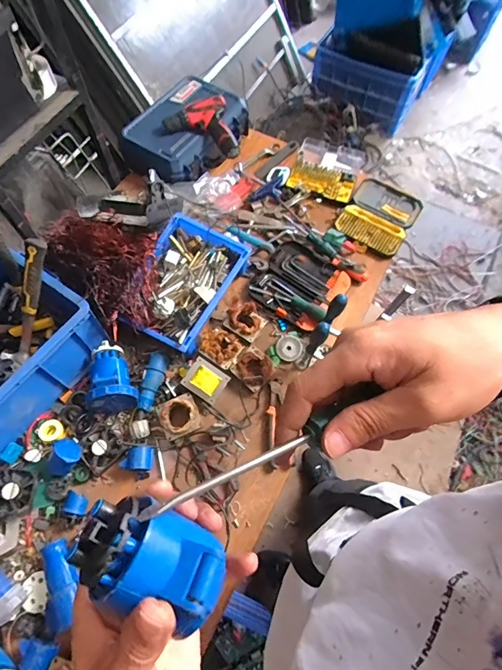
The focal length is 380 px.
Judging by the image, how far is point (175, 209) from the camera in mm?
1090

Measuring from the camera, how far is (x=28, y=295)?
0.78m

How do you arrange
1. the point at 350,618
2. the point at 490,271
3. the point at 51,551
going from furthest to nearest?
the point at 490,271 > the point at 51,551 > the point at 350,618

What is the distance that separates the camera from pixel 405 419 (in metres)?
0.19

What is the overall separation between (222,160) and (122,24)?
3.724ft

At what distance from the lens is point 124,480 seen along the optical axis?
0.80 meters

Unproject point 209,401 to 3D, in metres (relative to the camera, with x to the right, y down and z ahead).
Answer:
(-0.091, 0.148, 0.845)

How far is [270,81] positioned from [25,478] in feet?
8.43

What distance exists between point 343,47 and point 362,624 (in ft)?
9.38

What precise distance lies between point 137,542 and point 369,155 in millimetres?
2771

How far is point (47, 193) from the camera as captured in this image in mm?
1369

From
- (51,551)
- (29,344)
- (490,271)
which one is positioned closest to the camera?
(51,551)

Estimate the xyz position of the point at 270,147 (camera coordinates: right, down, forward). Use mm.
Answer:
(60, -596, 1240)

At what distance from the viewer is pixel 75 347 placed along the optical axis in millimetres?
798

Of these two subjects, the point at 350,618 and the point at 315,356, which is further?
the point at 315,356

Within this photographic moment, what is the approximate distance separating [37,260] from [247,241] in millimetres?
518

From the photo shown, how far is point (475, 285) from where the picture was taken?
6.846ft

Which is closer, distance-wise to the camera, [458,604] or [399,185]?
[458,604]

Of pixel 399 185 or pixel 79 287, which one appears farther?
pixel 399 185

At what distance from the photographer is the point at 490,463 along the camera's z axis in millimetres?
1604

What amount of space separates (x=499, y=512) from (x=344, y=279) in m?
0.74

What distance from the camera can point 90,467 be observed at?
77.9cm

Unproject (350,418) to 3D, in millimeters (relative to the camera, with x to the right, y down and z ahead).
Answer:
(52, 43, 199)
